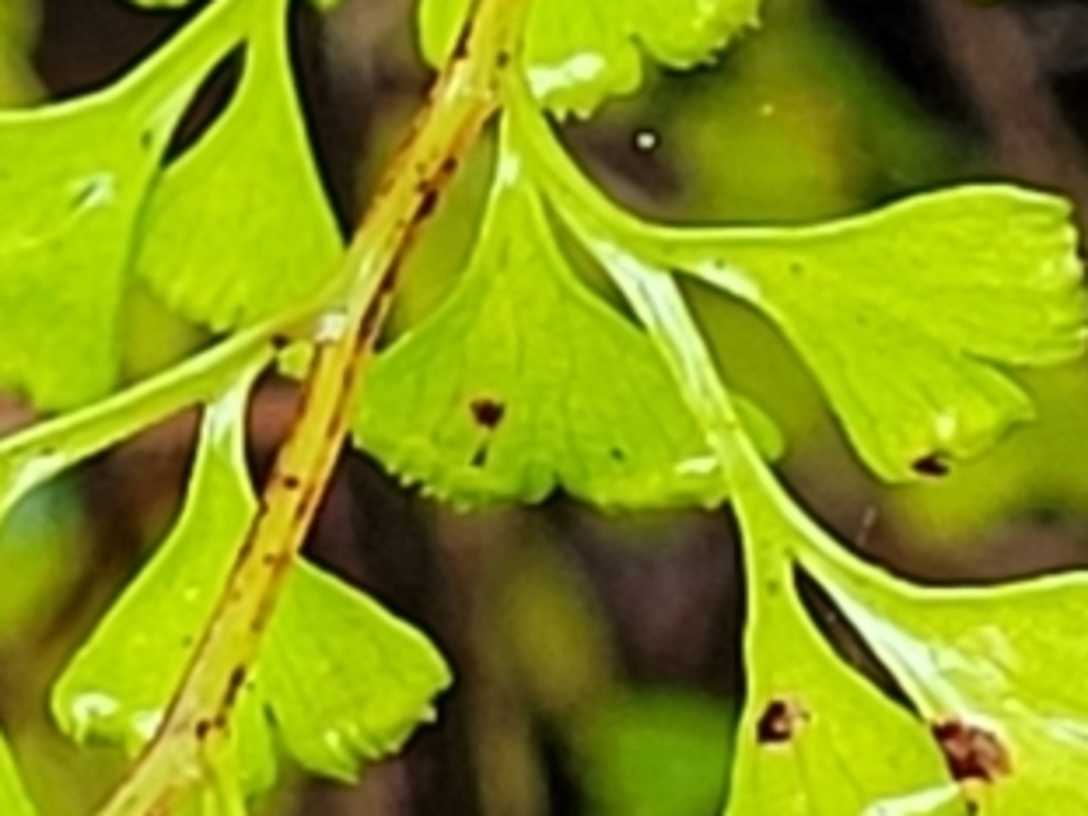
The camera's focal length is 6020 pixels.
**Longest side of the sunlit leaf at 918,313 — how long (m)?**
0.010 metres

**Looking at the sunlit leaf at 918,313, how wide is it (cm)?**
0.7 centimetres

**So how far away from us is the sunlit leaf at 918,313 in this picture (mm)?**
153 millimetres

